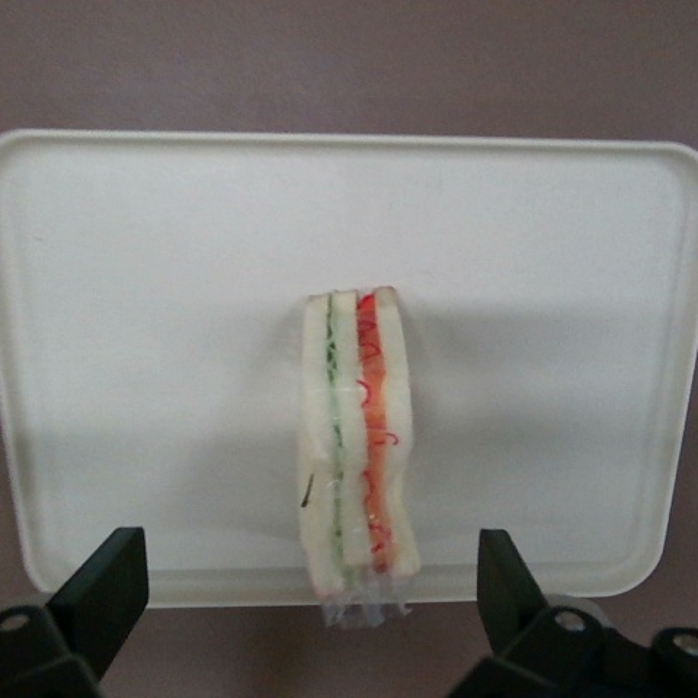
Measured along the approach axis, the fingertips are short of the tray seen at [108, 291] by 14.5 cm.
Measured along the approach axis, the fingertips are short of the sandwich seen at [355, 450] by 8.5 cm.
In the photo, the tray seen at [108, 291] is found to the left of the gripper.
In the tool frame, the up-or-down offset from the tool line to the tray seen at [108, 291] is 6.4 cm up.
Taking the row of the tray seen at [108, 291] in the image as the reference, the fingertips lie below it.
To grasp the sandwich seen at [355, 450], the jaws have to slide right.
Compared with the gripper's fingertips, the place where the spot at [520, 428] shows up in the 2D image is higher.
